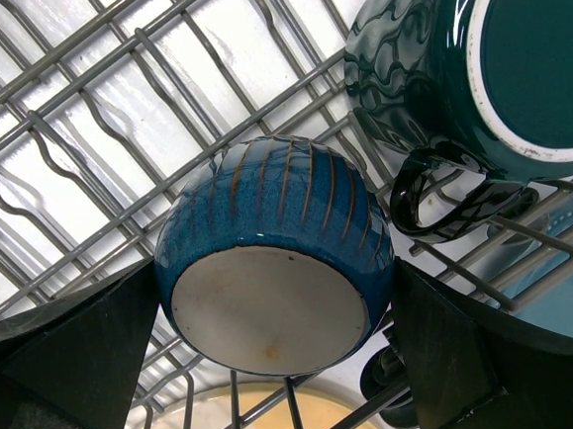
The estimated distance from pixel (434, 368) to the dark teal mug at (458, 72) is 77 mm.
Along the camera's viewing axis, the blue ribbed mug at (275, 240) is 106 mm out.
Pixel (512, 21) has a depth from the camera of 100 mm.
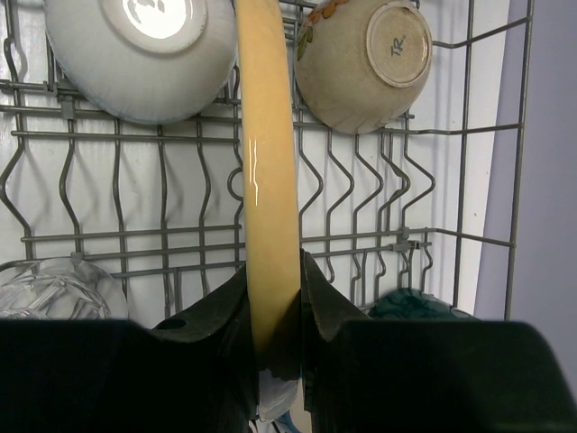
The estimated distance from pixel (78, 148) to the plate at (269, 162) is 215 mm.
Along the camera's viewing axis, the plate at (269, 162) is 93 mm out.
Pixel (78, 148) has a depth from the camera of 247 mm.
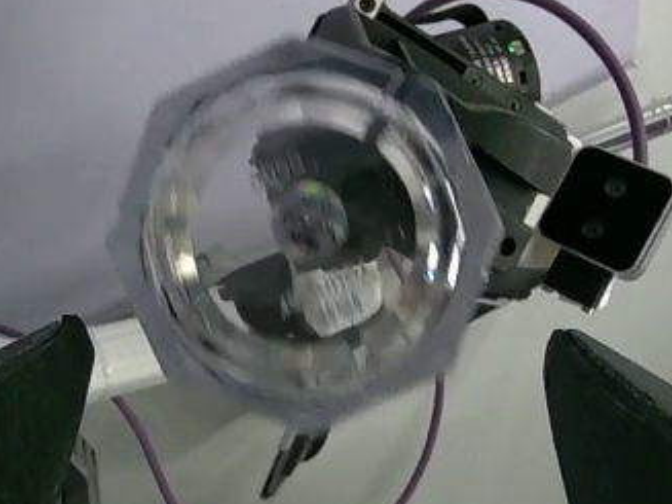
The estimated distance from pixel (500, 165) to pixel (315, 307) is 150 mm.
Along the camera's viewing axis, pixel (315, 307) is 147 mm out.
Pixel (461, 110) has a depth from the camera of 247 mm.
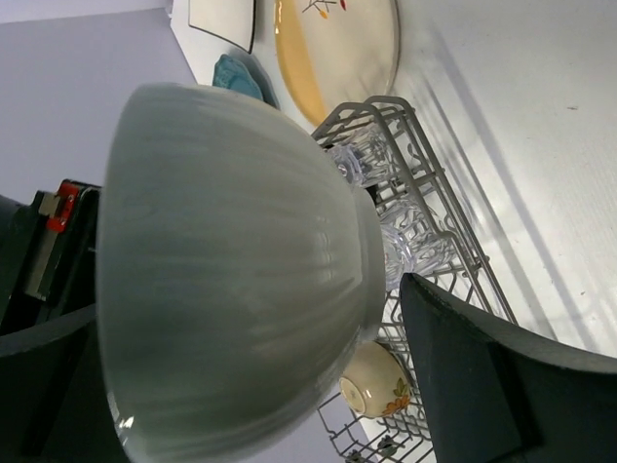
The estimated distance from pixel (615, 247) to pixel (122, 248) is 335 mm.
Along the camera's viewing axis, the teal plate at (241, 77) is 617 mm out.
Pixel (24, 428) has a depth from the camera of 67 mm.
